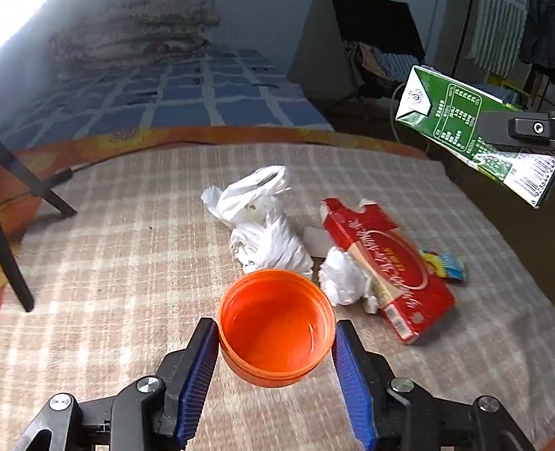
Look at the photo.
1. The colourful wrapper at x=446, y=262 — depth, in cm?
I'd estimate 30.5 centimetres.
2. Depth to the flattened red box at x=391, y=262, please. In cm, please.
Roughly 25.7 centimetres from the viewpoint.
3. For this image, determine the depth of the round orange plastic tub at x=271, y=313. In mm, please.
124 millimetres from the camera.
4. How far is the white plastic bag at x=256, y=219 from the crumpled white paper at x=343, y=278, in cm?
That's roughly 8.7 centimetres.
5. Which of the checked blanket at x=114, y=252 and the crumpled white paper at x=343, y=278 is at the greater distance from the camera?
The checked blanket sits farther back.
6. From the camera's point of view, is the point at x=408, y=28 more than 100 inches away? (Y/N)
N
